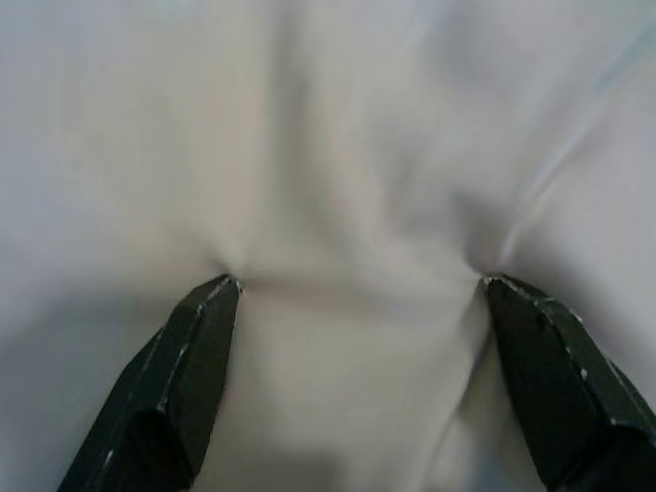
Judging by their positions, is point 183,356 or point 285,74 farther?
point 285,74

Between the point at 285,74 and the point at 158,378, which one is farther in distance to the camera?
the point at 285,74

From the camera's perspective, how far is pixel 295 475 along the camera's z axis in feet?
0.30

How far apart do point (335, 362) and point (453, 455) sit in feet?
0.11

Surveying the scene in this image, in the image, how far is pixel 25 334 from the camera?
9.6 centimetres

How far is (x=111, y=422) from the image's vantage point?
0.215 feet

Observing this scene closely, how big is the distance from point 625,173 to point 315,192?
7.2 cm

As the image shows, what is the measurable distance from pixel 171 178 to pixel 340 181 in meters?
0.04

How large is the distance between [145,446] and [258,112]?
75 mm

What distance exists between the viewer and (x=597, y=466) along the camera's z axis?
0.07 metres

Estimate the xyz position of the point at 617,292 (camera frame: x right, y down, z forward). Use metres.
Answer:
(0.064, 0.011, 0.096)

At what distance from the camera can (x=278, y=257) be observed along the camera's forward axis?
10.6 centimetres

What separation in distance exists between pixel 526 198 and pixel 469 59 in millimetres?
37

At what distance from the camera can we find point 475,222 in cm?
10.4

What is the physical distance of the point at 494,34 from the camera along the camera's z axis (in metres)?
0.11

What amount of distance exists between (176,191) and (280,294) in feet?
0.12

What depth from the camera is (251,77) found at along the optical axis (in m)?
0.10

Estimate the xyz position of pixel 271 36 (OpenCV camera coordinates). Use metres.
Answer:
(-0.016, -0.052, 0.105)

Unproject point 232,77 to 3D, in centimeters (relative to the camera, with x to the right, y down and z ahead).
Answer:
(-2.5, -4.1, 10.4)

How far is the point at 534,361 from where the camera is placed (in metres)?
0.09

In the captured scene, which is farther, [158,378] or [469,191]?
[469,191]
